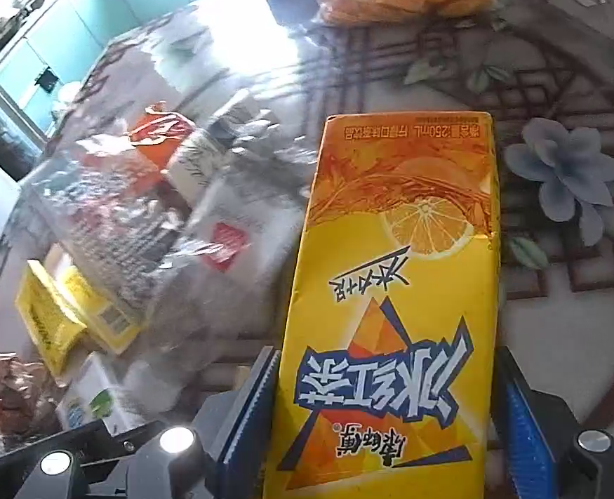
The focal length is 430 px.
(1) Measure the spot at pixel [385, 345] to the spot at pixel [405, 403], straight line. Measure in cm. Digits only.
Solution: 1.6
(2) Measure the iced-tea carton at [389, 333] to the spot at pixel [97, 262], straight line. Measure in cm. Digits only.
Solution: 19.7
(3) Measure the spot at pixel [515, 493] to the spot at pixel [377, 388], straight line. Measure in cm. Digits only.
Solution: 11.4
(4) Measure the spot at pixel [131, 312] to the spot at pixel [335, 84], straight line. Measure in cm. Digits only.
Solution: 23.2
